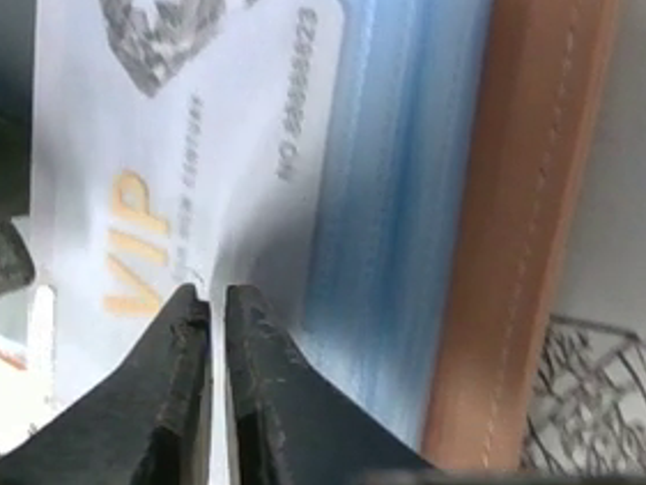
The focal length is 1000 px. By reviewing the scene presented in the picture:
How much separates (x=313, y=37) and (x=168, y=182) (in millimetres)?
35

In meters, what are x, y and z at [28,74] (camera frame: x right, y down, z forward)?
(-0.051, -0.029, 0.166)

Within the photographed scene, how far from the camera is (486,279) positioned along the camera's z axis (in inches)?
5.35

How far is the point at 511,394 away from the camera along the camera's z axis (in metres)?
0.140

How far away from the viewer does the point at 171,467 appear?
0.326 ft

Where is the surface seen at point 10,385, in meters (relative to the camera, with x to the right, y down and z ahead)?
(-0.067, 0.031, 0.210)

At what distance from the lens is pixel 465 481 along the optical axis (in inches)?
1.40

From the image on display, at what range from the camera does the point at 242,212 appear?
0.146m

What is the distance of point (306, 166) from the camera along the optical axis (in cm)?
13.8

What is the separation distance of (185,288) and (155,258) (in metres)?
0.011

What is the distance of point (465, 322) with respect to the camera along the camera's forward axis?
13.9 cm

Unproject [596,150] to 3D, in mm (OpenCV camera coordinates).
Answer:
(34, -12, 127)

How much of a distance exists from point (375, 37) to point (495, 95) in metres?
0.017

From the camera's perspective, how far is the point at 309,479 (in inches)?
3.10

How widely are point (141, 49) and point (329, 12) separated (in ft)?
0.112

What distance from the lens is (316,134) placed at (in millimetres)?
136

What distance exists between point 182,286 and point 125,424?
0.060 m

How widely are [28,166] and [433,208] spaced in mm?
77

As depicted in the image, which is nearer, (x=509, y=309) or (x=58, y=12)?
(x=509, y=309)
